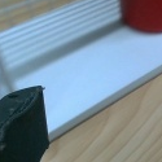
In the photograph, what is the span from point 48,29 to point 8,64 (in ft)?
0.21

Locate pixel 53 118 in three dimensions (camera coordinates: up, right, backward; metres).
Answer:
(-0.032, -0.022, -0.244)

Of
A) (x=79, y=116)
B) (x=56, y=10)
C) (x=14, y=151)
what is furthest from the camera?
(x=56, y=10)

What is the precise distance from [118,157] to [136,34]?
0.488 ft

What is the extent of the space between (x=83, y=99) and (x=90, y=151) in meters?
0.05

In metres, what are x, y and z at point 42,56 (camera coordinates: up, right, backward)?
(0.024, -0.038, -0.305)

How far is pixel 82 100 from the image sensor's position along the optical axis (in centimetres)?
25.4

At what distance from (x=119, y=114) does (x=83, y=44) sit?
9.6cm

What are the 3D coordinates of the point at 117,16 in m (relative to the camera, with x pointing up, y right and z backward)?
(0.076, 0.044, -0.340)

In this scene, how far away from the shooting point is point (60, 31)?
332 mm

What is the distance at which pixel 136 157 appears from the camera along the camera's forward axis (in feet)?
0.71

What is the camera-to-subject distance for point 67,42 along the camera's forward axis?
31.7 cm

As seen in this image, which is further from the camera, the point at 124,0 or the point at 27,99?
the point at 124,0

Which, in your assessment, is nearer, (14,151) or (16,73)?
(14,151)

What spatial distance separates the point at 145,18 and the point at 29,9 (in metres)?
0.17

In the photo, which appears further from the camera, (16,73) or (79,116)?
(16,73)

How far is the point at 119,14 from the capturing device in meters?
0.34

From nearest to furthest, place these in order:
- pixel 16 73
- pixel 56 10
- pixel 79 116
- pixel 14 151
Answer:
pixel 14 151, pixel 79 116, pixel 16 73, pixel 56 10

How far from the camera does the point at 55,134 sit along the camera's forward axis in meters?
0.24

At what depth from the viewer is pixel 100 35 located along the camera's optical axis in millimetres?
318

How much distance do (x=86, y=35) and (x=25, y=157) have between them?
244mm

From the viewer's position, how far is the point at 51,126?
0.24 m

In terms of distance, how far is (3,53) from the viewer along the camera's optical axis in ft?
1.04
